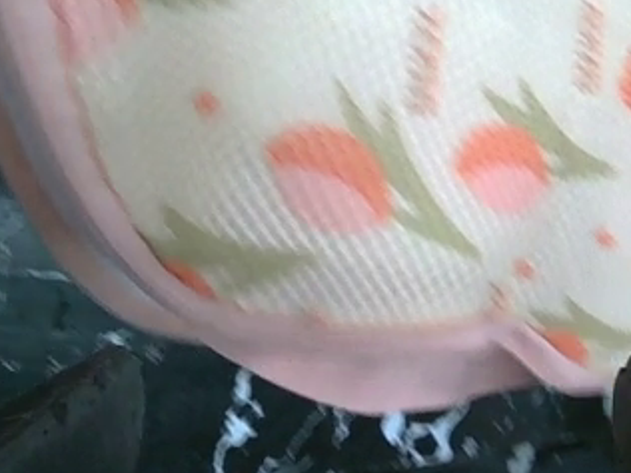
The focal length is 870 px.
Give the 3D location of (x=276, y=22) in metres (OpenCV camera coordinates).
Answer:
(-0.007, -0.039, 0.160)

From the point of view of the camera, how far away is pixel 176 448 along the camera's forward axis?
0.25 metres

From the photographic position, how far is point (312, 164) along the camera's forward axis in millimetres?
170

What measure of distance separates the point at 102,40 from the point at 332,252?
60 millimetres

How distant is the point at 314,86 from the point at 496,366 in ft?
0.33

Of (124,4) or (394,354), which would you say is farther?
(394,354)

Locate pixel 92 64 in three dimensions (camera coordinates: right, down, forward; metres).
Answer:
(-0.036, -0.028, 0.147)

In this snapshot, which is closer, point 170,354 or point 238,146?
point 238,146

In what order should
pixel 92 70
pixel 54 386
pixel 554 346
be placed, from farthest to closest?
pixel 554 346 → pixel 92 70 → pixel 54 386

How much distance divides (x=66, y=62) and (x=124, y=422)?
0.06 metres

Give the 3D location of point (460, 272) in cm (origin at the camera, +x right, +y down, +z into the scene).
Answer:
(3.3, 0.8, 19.5)

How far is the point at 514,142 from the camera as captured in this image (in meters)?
0.20

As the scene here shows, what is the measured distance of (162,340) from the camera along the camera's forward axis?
0.23m

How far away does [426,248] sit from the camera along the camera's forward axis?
0.619 feet

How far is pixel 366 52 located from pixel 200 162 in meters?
0.04

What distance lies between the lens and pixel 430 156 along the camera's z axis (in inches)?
7.29

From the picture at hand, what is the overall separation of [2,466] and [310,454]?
0.633 ft

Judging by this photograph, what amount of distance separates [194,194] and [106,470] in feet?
0.17

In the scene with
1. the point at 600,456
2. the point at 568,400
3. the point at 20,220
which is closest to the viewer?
the point at 20,220

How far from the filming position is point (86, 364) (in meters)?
0.13

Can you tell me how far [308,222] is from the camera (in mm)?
173

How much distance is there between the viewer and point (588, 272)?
22.4 cm

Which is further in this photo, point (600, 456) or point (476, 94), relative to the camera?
point (600, 456)
